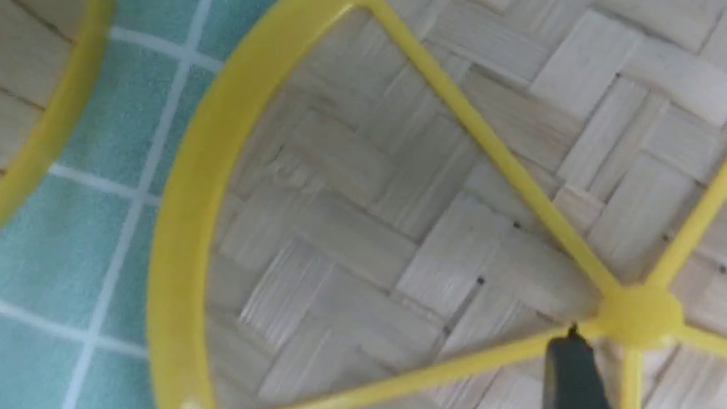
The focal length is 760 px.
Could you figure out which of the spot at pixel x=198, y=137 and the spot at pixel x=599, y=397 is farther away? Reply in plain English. Of the two, the spot at pixel x=198, y=137 and the spot at pixel x=599, y=397, the farther is the spot at pixel x=198, y=137.
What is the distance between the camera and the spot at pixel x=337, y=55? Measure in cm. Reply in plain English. The spot at pixel x=337, y=55 lies at roughly 20.6 centimetres from the camera.
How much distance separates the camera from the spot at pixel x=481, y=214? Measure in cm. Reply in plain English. In camera coordinates, the spot at pixel x=481, y=214 has a depth of 20.3 centimetres.
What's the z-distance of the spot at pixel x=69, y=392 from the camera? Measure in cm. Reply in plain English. The scene depth at the spot at pixel x=69, y=392 is 20.6 centimetres.
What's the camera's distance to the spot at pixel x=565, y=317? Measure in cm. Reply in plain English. From where the picture was taken, the spot at pixel x=565, y=317 is about 19.9 centimetres away.
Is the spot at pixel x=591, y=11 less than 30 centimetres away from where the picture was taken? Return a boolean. True
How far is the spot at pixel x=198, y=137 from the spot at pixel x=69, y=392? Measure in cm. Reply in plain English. The spot at pixel x=69, y=392 lies at a distance from the spot at pixel x=198, y=137 of about 7.6 centimetres.
